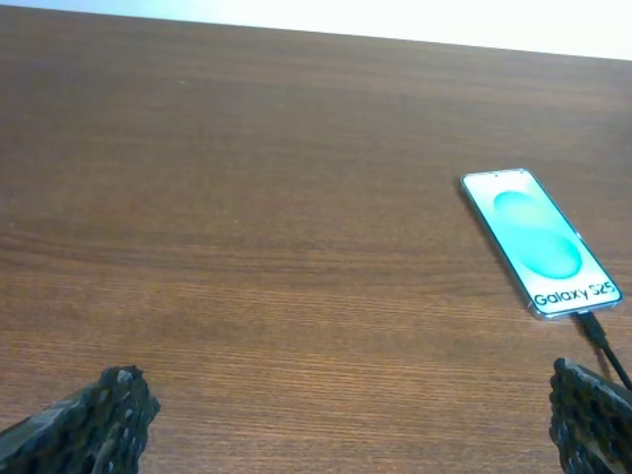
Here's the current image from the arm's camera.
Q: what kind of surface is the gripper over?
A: It's over a dark brown wood-grain tabletop.
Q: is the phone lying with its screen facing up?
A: Yes, screen is up
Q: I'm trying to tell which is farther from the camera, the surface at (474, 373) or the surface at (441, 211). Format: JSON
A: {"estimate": "surface at (441, 211)"}
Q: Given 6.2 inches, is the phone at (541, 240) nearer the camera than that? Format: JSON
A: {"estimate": false}
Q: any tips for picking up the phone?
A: Grip the sides gently, don't yank the cable
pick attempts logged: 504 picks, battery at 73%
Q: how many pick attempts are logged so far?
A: There are 504 picks logged so far.
